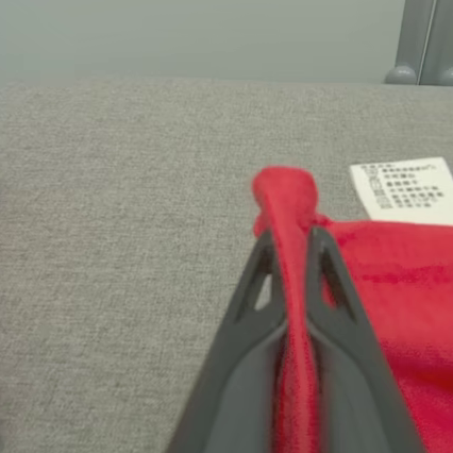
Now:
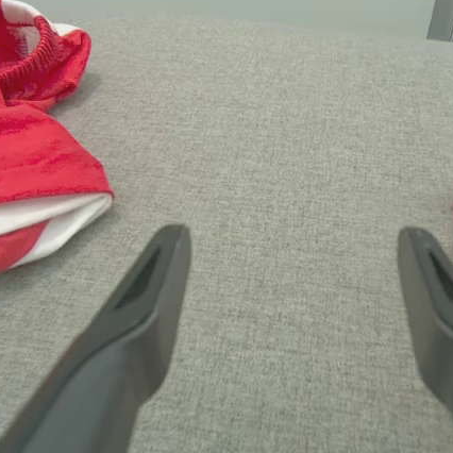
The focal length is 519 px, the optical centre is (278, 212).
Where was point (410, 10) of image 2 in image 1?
[375, 33]
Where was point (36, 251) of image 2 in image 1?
out of view
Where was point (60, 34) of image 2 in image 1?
out of view
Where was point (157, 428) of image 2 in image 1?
out of view
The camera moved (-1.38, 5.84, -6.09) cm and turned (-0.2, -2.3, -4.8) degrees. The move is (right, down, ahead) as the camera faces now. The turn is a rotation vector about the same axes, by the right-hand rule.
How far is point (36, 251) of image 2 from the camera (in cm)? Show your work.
In image 1: out of view, so can't triangulate
Depth: about 18.4 cm
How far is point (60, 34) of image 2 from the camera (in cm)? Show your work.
In image 1: out of view, so can't triangulate
Depth: about 27.6 cm
